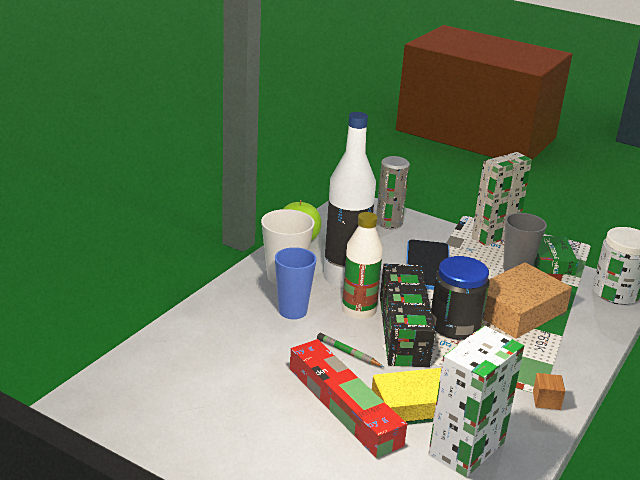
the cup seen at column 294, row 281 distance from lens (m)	1.43
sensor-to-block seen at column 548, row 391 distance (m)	1.29
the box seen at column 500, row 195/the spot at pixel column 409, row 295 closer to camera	spot at pixel column 409, row 295
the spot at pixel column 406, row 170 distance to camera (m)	1.70
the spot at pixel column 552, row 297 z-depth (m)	1.48
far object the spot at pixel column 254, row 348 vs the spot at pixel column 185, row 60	spot at pixel column 185, row 60
